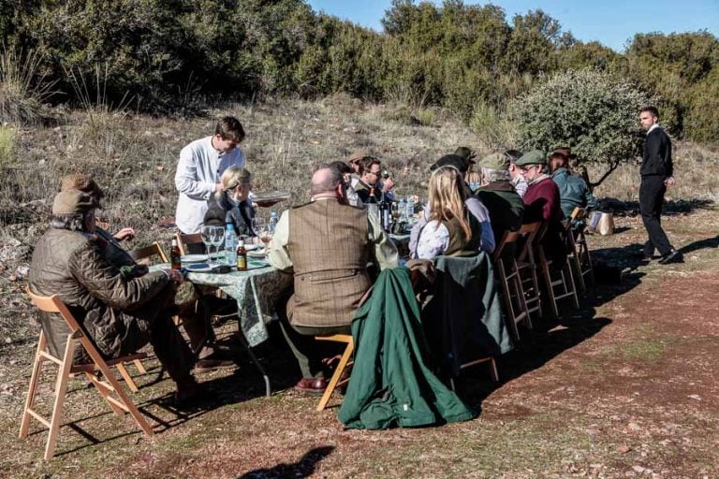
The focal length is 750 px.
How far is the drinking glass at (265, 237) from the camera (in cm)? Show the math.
Edges: (268, 225), (264, 247)
True size: about 17.0 cm
Size in the image = sqrt((268 - 264)^2 + (247 - 225)^2) = 22 px
Depth = focal length * true size / size in the image = 750 * 17.0 / 22 = 579.5 cm
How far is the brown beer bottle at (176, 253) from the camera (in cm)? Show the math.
Edges: (175, 237), (178, 270)
True size: about 20.4 cm
Size in the image = sqrt((178 - 175)^2 + (270 - 237)^2) = 33 px
Depth = focal length * true size / size in the image = 750 * 20.4 / 33 = 463.6 cm
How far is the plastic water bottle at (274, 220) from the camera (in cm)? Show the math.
Edges: (275, 210), (272, 233)
True size: about 18.1 cm
Size in the image = sqrt((275 - 272)^2 + (233 - 210)^2) = 23 px
Depth = focal length * true size / size in the image = 750 * 18.1 / 23 = 590.2 cm
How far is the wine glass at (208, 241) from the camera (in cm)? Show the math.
Edges: (204, 225), (209, 257)
True size: about 22.2 cm
Size in the image = sqrt((209 - 204)^2 + (257 - 225)^2) = 32 px
Depth = focal length * true size / size in the image = 750 * 22.2 / 32 = 520.3 cm
